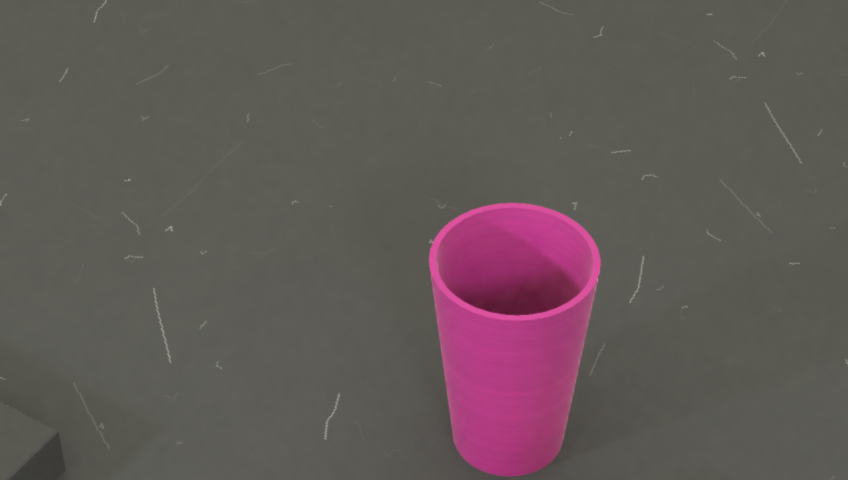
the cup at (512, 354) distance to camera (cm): 82.6
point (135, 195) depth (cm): 103.2
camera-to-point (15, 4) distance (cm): 115.5
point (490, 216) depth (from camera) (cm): 86.1
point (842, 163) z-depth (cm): 104.8
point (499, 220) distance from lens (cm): 86.4
